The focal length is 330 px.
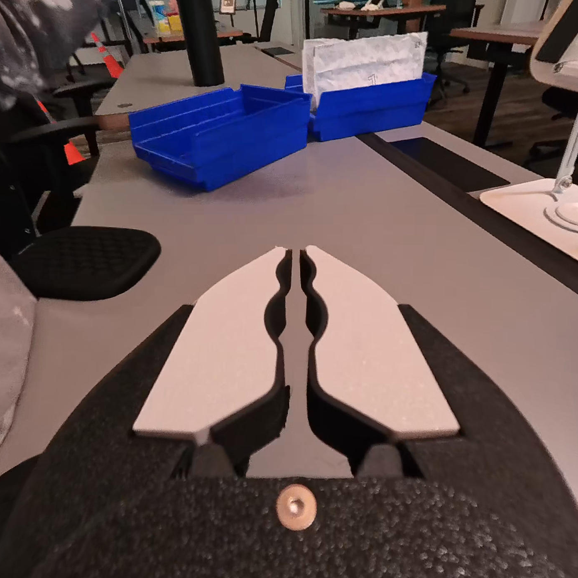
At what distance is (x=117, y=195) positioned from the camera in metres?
0.581

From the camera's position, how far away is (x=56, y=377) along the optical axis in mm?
312

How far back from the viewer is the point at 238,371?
7.7 centimetres

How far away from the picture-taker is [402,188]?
0.541 meters

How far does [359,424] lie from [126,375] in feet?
0.169

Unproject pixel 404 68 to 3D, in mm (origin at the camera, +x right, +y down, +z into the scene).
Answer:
(254, -487, 705)

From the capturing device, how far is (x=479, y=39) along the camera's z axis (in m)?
1.809

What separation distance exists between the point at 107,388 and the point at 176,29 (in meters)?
3.636

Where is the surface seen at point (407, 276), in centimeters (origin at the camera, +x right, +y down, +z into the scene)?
(13.7, -1.6, 38.3)

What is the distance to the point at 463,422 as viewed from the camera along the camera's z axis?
0.216 feet

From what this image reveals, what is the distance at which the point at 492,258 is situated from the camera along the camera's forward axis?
396mm

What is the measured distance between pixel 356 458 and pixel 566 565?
3.5 centimetres

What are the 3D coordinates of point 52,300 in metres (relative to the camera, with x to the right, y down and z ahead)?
(-0.270, 0.012, 0.390)

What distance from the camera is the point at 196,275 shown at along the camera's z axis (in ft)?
1.334

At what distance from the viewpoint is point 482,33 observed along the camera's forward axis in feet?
5.660

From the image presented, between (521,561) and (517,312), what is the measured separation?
349mm

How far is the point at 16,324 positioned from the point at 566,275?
22.46 inches

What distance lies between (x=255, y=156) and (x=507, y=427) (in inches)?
24.21
